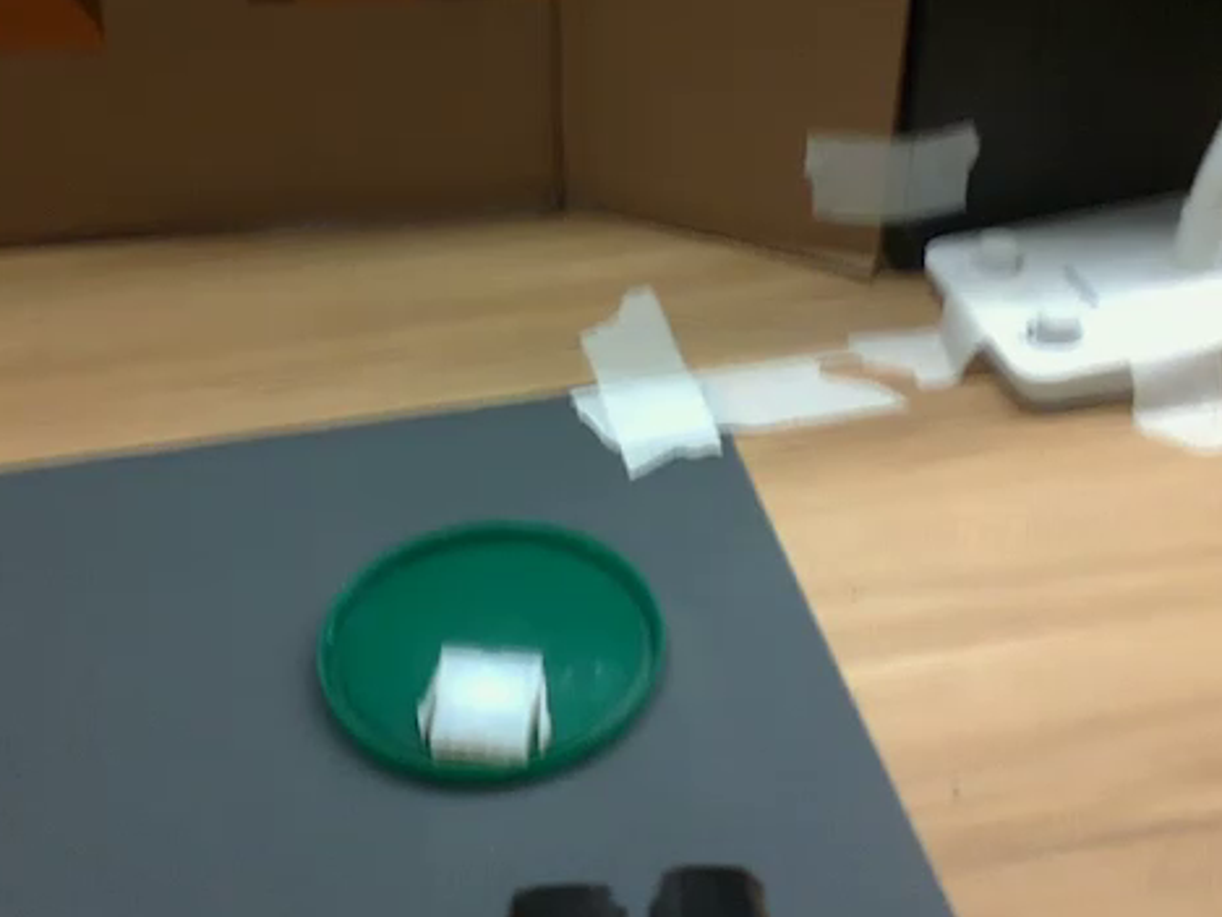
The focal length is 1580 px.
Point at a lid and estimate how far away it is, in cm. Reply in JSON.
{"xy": [518, 586], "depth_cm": 42.5}
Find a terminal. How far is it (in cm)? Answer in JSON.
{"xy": [484, 701], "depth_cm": 38.2}
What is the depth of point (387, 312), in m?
0.546
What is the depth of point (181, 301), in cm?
55.5
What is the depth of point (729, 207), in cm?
57.1
